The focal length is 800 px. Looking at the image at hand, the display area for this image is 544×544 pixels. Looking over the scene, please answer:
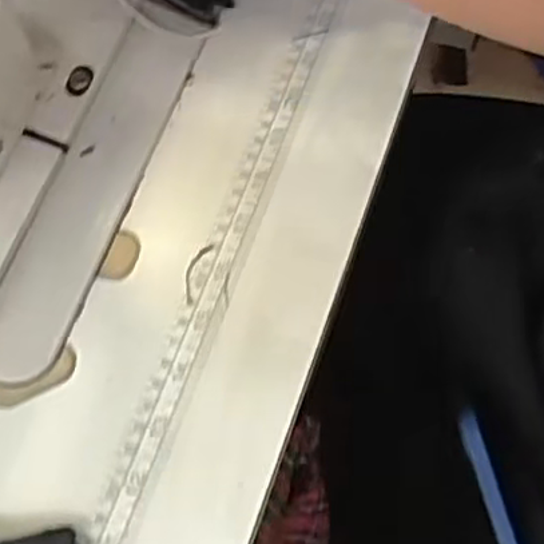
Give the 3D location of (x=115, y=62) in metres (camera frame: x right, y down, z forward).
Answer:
(-0.082, -0.110, 0.410)

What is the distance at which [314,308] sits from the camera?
392 mm

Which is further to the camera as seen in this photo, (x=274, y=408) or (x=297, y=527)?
(x=297, y=527)

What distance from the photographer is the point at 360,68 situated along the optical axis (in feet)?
1.363

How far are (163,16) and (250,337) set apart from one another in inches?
6.91

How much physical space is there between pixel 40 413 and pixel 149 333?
0.193 feet

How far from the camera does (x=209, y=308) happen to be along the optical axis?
39.3 cm

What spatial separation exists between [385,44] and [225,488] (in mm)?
233

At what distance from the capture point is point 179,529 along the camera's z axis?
1.221ft

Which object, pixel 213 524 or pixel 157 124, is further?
pixel 157 124

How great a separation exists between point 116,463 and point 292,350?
3.61 inches

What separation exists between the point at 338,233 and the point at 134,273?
0.336 ft

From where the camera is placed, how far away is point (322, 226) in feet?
1.306

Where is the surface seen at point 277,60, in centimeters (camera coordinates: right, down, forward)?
(0.3, -11.5, 42.3)

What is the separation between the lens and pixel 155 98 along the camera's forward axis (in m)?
0.418

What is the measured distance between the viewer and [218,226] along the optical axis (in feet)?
1.328

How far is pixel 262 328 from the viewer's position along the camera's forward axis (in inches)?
15.41

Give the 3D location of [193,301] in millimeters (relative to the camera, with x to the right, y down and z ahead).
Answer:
(-37, 13, 394)

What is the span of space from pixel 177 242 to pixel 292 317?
0.069 m

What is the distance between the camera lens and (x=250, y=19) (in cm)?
42.7
